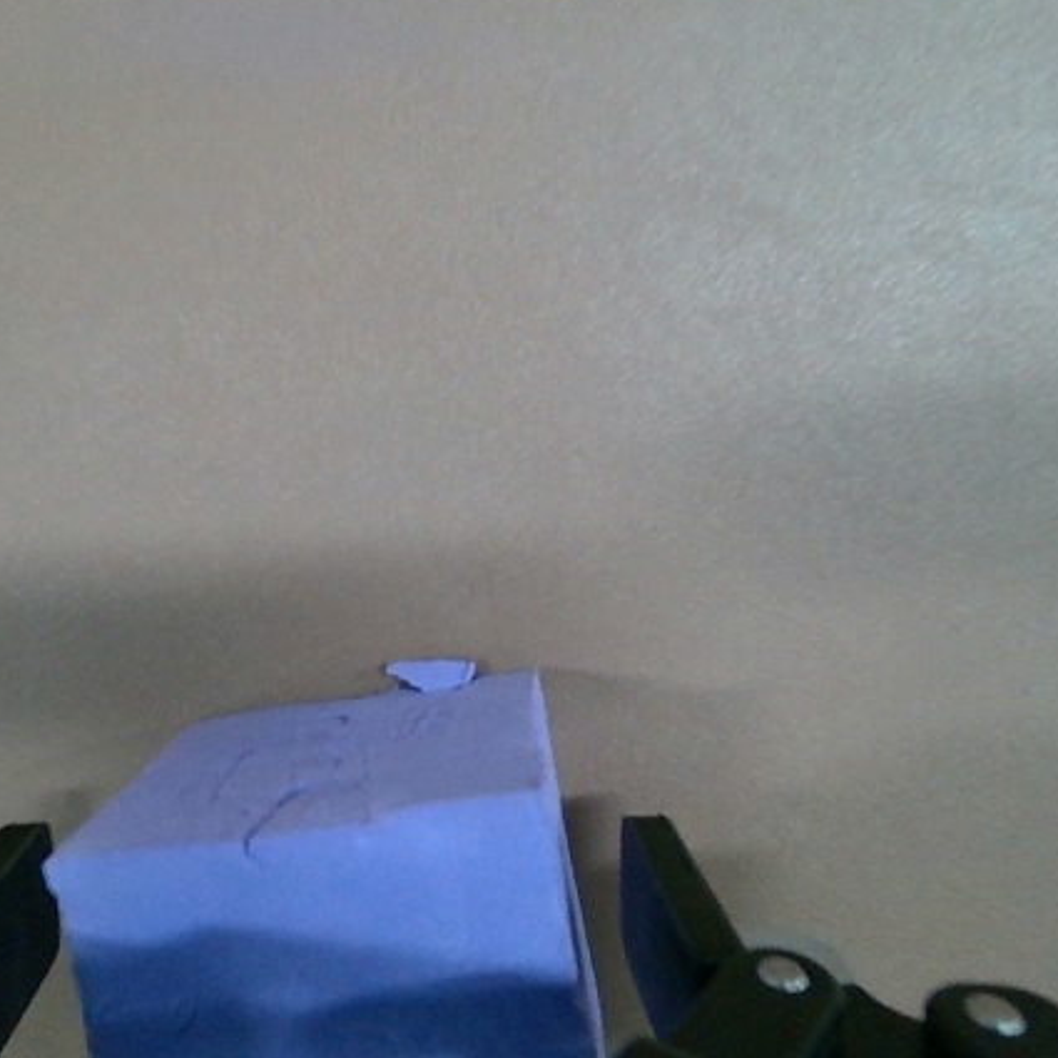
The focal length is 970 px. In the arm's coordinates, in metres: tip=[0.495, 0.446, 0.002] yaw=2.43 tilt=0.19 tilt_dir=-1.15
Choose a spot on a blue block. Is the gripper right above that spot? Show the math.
Blue block: at (329, 889)
Spot straight below the gripper: (341, 835)
Error right in the picture: about 0.013 m
Error up in the picture: about 0.016 m (measured parallel to the ground, though from here the point appears below the landing spot)
Picture right, in the arm's axes = (cos(yaw), sin(yaw)) = (cos(2.43), sin(2.43)) = (-0.757, 0.653)
Picture up, in the arm's axes = (-sin(yaw), cos(yaw)) = (-0.653, -0.757)
Move = error right * picture right + error up * picture up = 0.013 * (-0.757, 0.653) + 0.016 * (-0.653, -0.757) = (-0.020, -0.004) m
Goal = tip + move = (0.495, 0.446) + (-0.020, -0.004) = (0.475, 0.442) m
Distance to move = sqrt((-0.020)^2 + (-0.004)^2) = 0.02040 m
Lined up (within 0.02 m)? 0.02040 >= 0.02, so no
